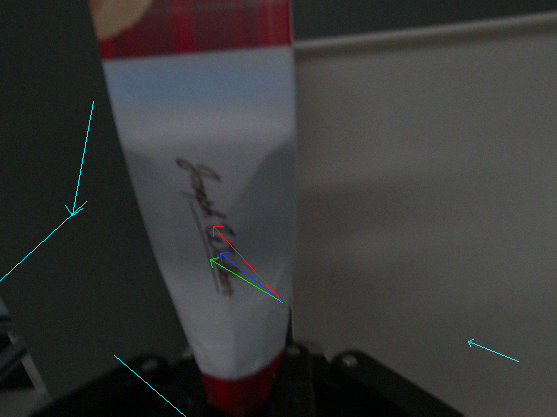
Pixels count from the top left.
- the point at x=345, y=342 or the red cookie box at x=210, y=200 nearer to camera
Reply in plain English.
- The red cookie box at x=210, y=200 is closest.
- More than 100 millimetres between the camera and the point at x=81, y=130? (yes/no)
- yes
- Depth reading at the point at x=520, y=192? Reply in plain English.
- The depth is 191 millimetres.
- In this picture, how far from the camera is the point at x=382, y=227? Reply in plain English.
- Roughly 202 millimetres from the viewpoint.
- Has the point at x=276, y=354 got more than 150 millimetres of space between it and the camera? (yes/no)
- no
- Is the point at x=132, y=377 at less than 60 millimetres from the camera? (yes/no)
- no
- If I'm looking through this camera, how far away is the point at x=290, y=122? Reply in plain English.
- Its depth is about 61 millimetres.
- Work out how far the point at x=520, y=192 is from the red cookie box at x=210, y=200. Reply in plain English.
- Approximately 198 millimetres.
